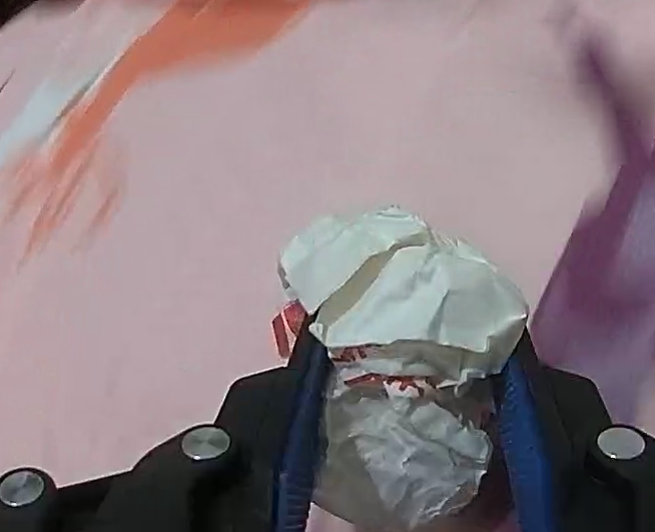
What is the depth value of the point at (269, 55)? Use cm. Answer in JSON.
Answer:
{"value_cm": 25}
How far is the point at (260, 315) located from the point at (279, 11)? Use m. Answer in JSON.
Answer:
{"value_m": 0.15}
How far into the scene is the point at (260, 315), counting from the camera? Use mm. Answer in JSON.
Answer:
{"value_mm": 184}
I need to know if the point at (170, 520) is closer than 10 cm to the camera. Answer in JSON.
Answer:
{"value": true}
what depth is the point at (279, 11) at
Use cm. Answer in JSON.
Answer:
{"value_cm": 27}
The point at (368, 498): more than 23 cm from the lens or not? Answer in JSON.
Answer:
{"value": false}
